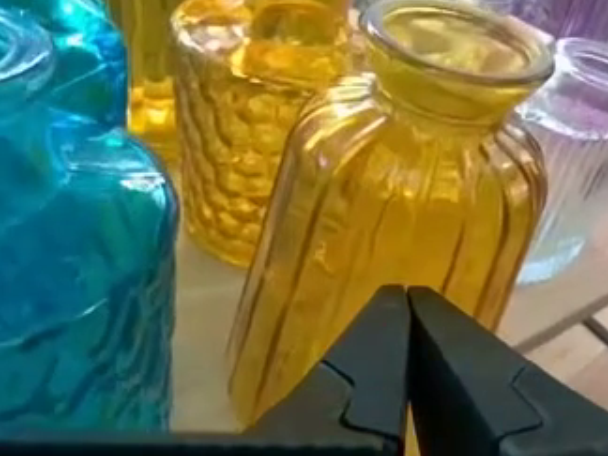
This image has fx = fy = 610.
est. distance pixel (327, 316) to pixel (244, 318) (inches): 1.3
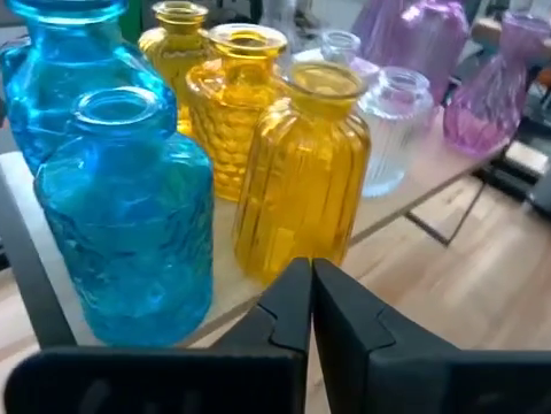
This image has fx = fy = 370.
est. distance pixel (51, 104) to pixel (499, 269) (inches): 18.6
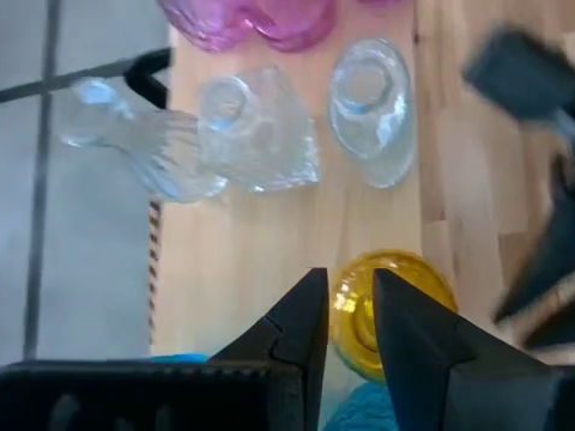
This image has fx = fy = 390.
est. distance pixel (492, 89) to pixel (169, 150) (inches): 7.1
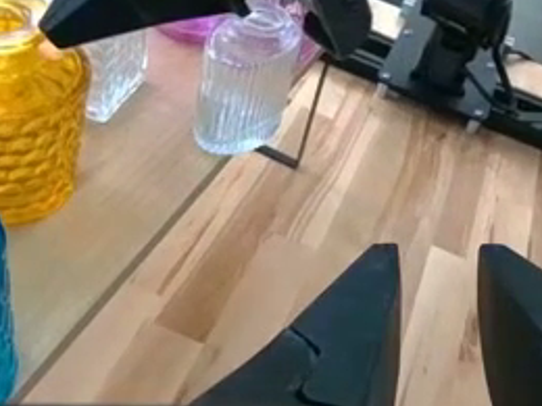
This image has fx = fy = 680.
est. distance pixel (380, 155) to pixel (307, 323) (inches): 23.5
